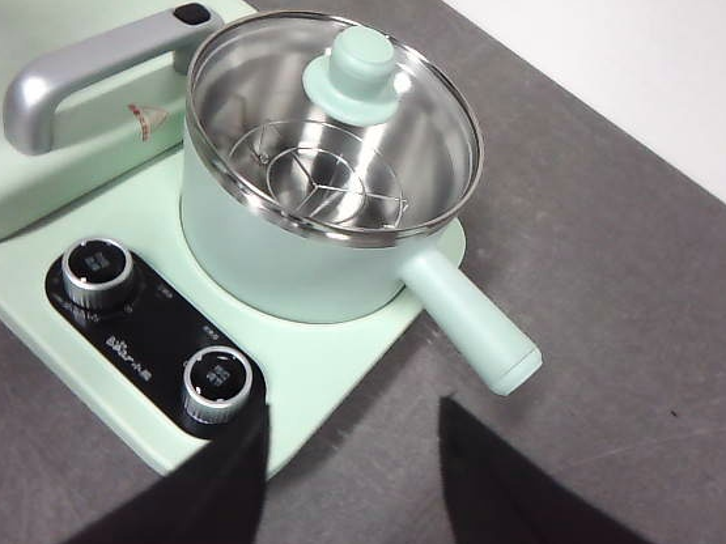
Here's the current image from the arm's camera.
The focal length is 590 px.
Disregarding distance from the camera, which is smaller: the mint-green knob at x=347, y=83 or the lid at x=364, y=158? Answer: the mint-green knob
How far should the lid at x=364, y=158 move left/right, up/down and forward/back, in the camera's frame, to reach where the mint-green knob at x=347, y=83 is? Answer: 0.010 m left, 0.014 m up and 0.099 m back
